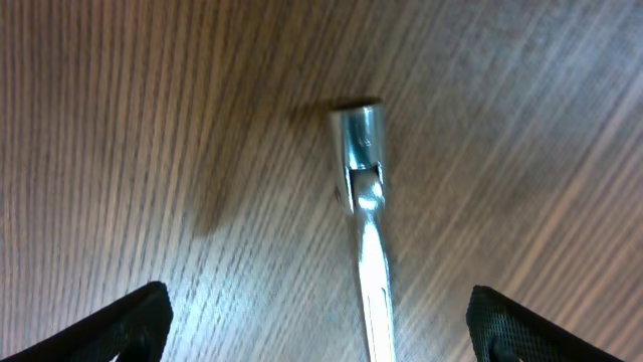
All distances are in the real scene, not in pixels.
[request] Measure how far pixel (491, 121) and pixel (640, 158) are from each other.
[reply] 5.5 cm
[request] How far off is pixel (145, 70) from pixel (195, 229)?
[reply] 5.2 cm
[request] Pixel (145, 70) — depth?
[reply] 9.6 cm
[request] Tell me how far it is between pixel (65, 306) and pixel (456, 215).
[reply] 14.6 cm
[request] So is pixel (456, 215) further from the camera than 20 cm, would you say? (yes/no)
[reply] no
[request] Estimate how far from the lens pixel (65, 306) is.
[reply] 11.9 cm
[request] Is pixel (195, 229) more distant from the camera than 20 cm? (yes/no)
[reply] no
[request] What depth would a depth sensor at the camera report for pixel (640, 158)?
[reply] 11.0 cm
